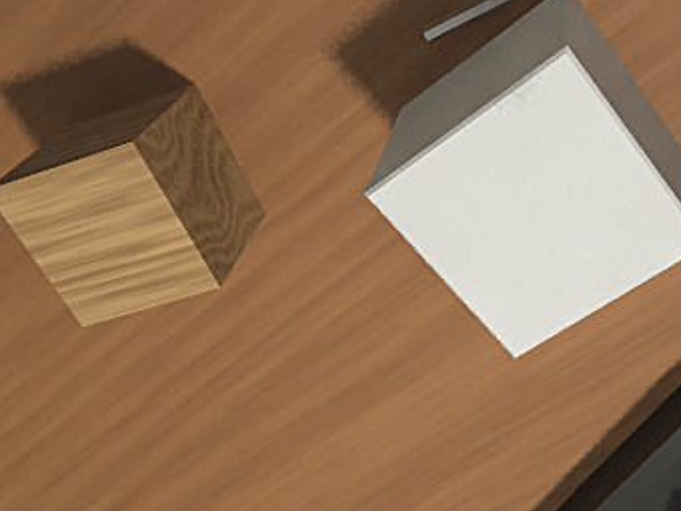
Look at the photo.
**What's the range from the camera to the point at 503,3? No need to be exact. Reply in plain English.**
The estimated depth of the point at 503,3 from the camera is 19cm.

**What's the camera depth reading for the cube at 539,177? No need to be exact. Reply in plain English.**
The camera is separated from the cube at 539,177 by 16cm.

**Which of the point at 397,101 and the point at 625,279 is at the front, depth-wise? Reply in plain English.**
Looking at the point at 397,101 and the point at 625,279, the camera sits closer to the point at 625,279.

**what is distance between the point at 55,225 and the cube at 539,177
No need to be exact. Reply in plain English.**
The vector from the point at 55,225 to the cube at 539,177 has a length of 11cm.

